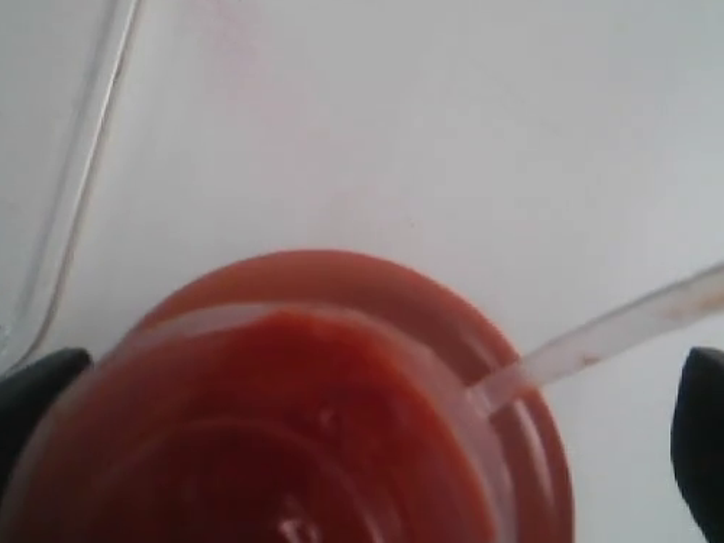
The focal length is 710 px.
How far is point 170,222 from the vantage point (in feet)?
0.841

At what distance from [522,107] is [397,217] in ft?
0.186

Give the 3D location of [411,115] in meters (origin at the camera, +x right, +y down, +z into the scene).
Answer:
(0.017, -0.055, 0.246)

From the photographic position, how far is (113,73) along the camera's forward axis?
263mm

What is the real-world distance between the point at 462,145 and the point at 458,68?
2.7 centimetres

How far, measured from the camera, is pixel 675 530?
8.81 inches

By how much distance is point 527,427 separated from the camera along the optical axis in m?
0.231

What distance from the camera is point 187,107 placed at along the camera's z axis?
258 millimetres

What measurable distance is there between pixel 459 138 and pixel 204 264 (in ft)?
0.326

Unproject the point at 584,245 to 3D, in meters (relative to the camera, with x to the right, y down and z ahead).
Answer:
(0.073, -0.009, 0.233)

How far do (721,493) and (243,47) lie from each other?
0.694 feet

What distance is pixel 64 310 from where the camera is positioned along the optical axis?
26.0cm

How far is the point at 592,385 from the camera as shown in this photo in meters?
0.230

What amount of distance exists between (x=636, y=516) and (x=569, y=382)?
1.74 inches

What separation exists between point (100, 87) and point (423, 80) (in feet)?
0.389

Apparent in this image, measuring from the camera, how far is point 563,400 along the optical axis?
0.759 ft

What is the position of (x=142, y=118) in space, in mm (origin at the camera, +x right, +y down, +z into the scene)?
(-80, -56, 260)

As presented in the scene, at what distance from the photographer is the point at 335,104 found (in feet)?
0.822
